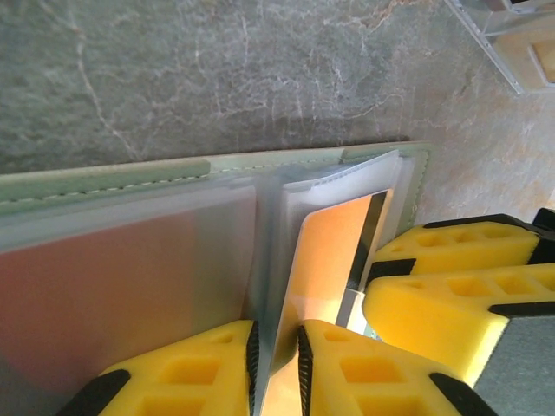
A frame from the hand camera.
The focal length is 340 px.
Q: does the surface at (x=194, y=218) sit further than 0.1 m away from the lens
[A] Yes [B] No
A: B
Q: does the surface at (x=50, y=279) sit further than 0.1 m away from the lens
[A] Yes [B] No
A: B
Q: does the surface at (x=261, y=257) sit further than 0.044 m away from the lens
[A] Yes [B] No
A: A
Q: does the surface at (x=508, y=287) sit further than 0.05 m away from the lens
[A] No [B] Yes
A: B
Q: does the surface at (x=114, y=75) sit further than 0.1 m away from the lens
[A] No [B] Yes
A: A
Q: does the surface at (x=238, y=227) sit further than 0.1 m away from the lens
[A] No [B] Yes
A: A
